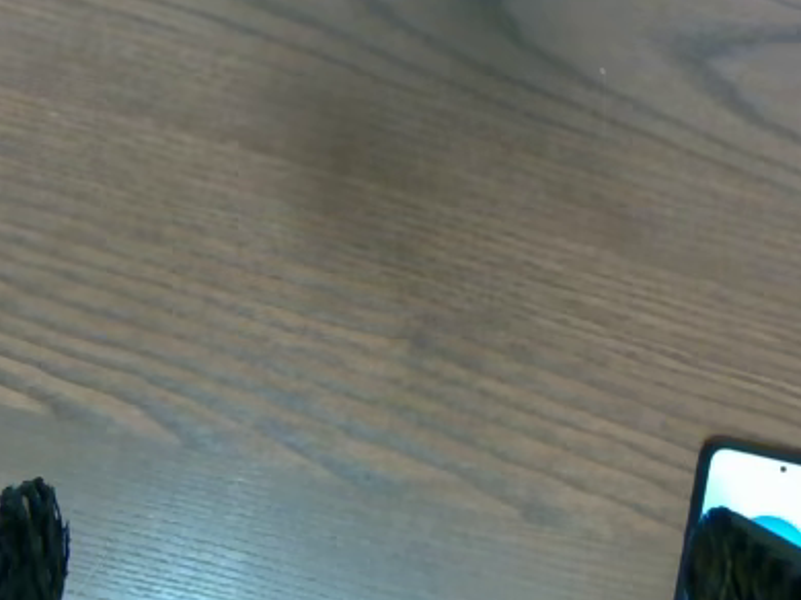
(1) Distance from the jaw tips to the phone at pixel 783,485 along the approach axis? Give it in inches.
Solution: Approx. 7.0 inches.
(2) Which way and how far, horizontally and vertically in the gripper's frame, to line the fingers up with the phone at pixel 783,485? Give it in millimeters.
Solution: 197 millimeters right; 141 millimeters down.
